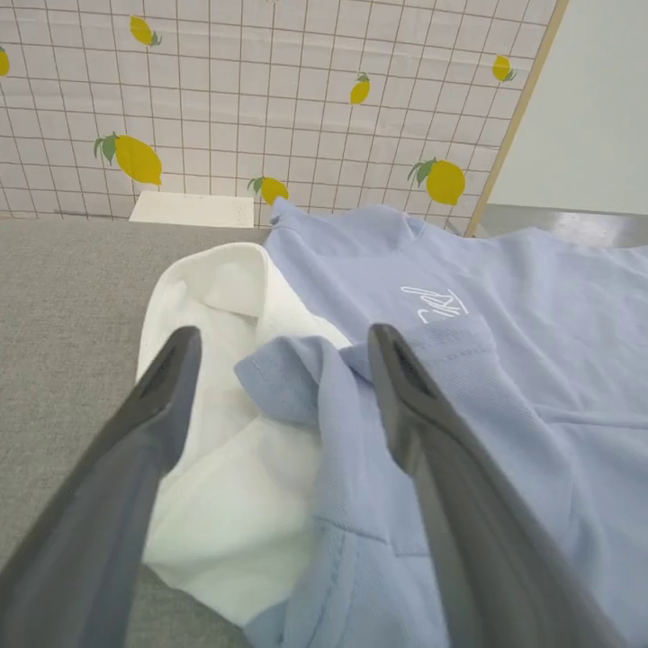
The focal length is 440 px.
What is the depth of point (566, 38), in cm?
83.5
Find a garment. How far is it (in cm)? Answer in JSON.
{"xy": [230, 525], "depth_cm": 15.8}
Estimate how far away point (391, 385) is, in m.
0.094
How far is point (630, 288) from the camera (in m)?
0.338
